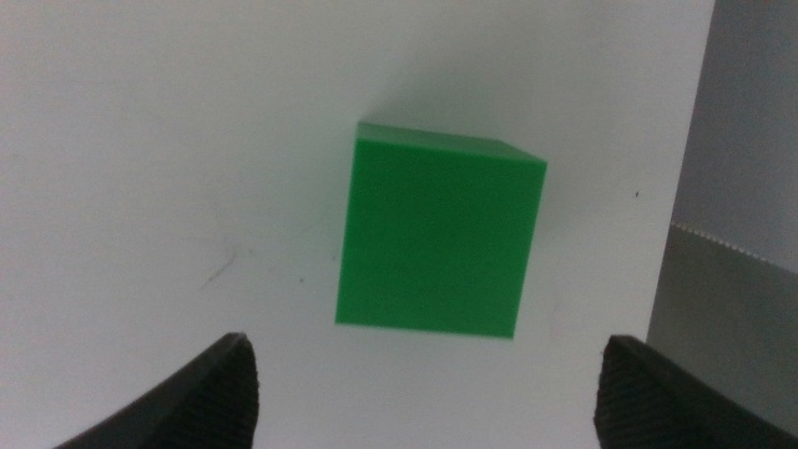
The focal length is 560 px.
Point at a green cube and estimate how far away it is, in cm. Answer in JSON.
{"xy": [444, 188], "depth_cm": 14.1}
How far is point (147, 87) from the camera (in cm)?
17.7
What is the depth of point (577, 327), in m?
0.21
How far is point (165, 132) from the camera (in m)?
0.18
